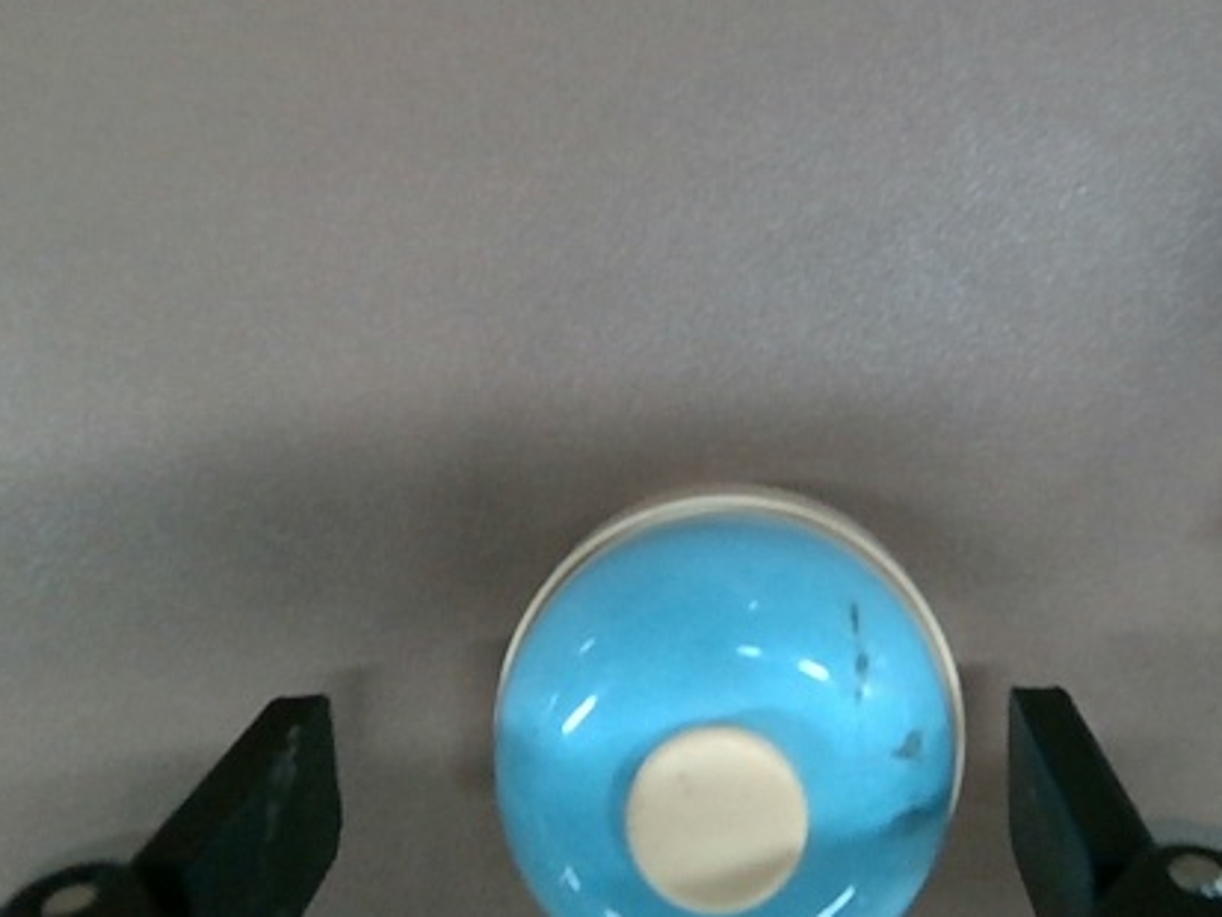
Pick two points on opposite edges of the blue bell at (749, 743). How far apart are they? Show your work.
True size: about 5.6 cm
Edges: (495, 743), (963, 743)
Size in pixels = 963 - 495 = 468 px
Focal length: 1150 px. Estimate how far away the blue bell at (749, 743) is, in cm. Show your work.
Distance from the camera = focal length * true size / size in pixels = 1150 * 5.6 / 468 = 13.8 cm
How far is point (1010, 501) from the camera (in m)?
0.165
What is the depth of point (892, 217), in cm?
16.8
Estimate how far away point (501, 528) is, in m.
0.166
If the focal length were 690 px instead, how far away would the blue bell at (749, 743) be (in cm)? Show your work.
Distance from the camera = focal length * true size / size in pixels = 690 * 5.6 / 468 = 8.3 cm
